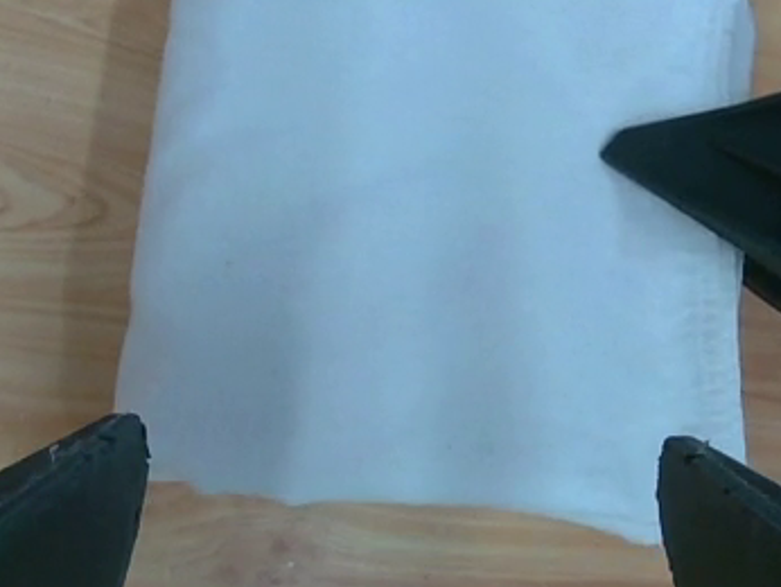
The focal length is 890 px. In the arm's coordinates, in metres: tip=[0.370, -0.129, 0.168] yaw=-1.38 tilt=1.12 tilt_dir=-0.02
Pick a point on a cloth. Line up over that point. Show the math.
Cloth: pixel (405, 296)
Where the gripper would land: (249, 474)
Offset right in the image ≈ 0.043 m
Offset up in the image ≈ 0.055 m
Image right, in the arm's axes = (cos(yaw), sin(yaw)) = (cos(-1.38), sin(-1.38)) = (0.190, -0.982)
Image up, in the arm's axes = (-sin(yaw), cos(yaw)) = (0.982, 0.190)
Move = offset right × image right + offset up × image up = 0.043 × (0.190, -0.982) + 0.055 × (0.982, 0.190) = (0.062, -0.032) m
Target = tip + move = (0.370, -0.129) + (0.062, -0.032) = (0.432, -0.161) m
Distance to move = √(0.062² + (-0.032)²) = 0.070 m
Lined up already (within 0.02 m)? 0.070 ≥ 0.02, so no
